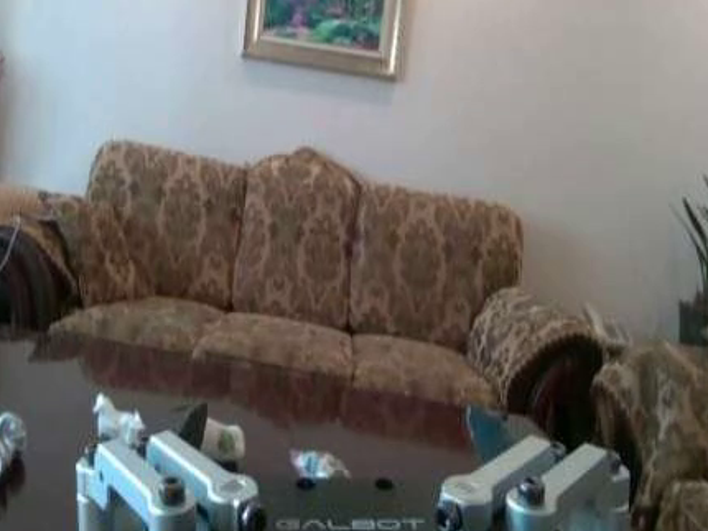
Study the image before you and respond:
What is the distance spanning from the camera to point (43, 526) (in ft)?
2.333

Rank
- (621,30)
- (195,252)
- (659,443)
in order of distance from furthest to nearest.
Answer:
1. (621,30)
2. (195,252)
3. (659,443)

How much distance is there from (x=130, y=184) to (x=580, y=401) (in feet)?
6.554

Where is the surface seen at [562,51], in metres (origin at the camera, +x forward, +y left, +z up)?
(2.751, -1.034, 0.808)

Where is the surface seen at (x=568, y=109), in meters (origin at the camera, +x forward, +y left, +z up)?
(2.769, -1.070, 0.593)

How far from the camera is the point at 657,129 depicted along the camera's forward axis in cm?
278.3

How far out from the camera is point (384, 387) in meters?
1.856

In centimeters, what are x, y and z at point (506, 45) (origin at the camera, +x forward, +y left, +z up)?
(274.4, -75.9, 83.7)

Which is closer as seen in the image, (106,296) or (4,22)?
(106,296)

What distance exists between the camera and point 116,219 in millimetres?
2294

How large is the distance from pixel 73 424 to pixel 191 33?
208.1 centimetres

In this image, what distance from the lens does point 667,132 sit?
9.137 ft

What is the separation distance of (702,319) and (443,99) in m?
1.401

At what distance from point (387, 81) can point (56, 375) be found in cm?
199.3

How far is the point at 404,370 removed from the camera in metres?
1.944

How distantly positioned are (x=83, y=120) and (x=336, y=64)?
136.8 centimetres

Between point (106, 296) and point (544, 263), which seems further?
point (544, 263)

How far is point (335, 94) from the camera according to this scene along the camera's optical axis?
9.000 ft

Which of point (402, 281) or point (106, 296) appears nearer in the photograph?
point (106, 296)

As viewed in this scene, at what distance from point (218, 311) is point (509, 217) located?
4.438 feet

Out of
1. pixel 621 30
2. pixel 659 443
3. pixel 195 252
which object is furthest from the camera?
pixel 621 30

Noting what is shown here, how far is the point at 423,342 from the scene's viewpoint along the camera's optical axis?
2.424 metres

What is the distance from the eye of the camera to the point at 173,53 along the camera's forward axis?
2706mm
